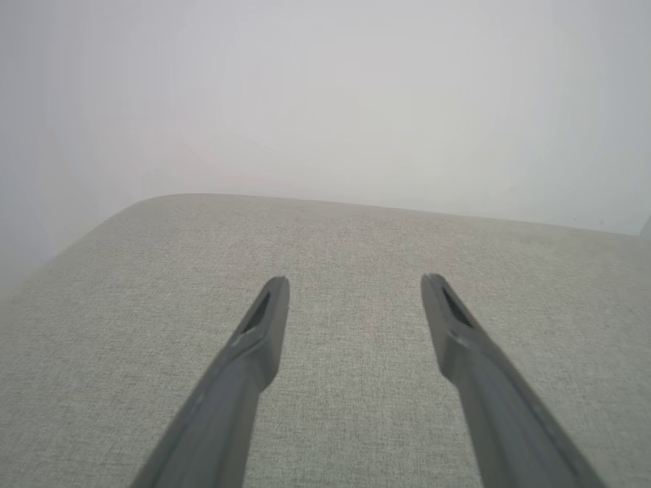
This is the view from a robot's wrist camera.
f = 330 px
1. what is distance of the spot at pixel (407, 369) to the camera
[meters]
Approx. 0.251 m
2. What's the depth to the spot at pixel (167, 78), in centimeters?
Approx. 60.9 cm
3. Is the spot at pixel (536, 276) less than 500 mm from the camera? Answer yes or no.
Yes
